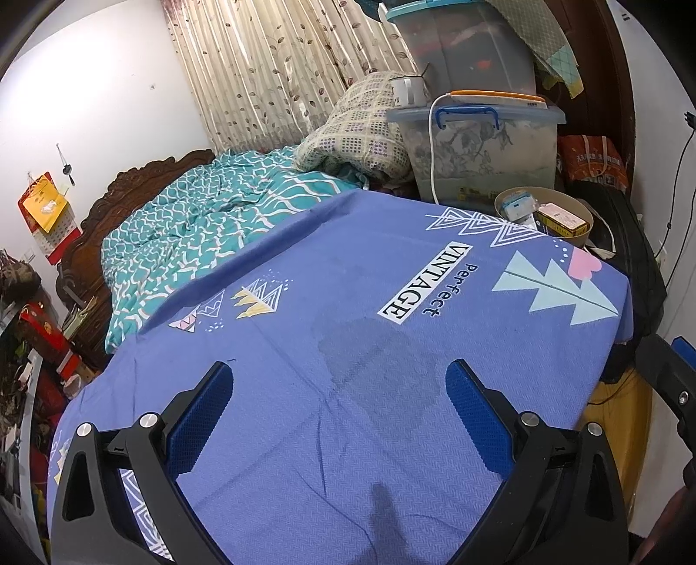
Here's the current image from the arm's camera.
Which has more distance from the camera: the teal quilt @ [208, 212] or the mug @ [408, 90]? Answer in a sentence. As for the mug @ [408, 90] and the teal quilt @ [208, 212], the farther away is the teal quilt.
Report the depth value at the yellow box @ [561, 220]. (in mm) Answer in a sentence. Looking through the camera, the yellow box @ [561, 220] is about 353 mm away.
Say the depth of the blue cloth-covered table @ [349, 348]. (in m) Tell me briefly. The blue cloth-covered table @ [349, 348] sits 0.284 m from the camera.
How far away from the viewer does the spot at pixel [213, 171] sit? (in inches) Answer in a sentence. The range from the camera to the spot at pixel [213, 171] is 70.1 in.
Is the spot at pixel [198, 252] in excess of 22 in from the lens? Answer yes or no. yes
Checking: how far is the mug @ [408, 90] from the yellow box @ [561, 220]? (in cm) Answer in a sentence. The vector from the mug @ [408, 90] to the yellow box @ [561, 220] has a length of 44.9 cm.
